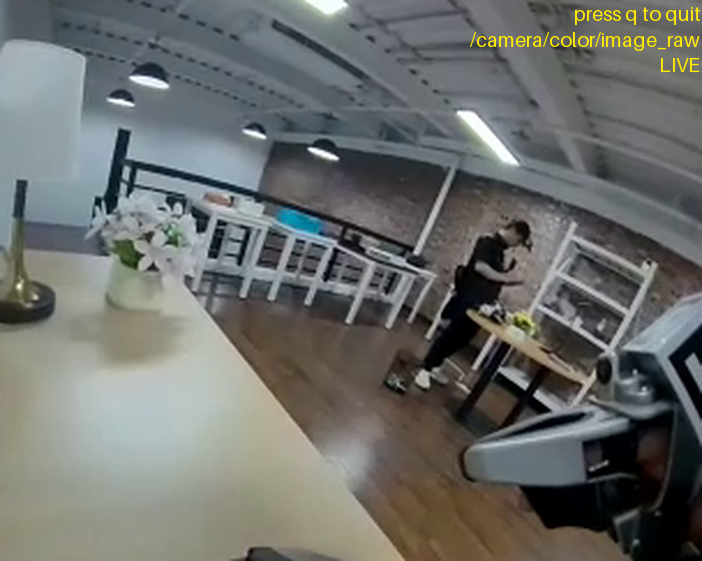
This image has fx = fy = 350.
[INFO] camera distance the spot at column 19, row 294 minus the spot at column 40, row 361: 6.3 cm
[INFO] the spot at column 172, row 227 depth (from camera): 53.8 cm
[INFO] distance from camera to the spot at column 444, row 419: 262.4 cm
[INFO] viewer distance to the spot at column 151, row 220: 52.0 cm
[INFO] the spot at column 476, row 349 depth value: 487.2 cm
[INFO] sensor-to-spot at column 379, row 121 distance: 635.6 cm
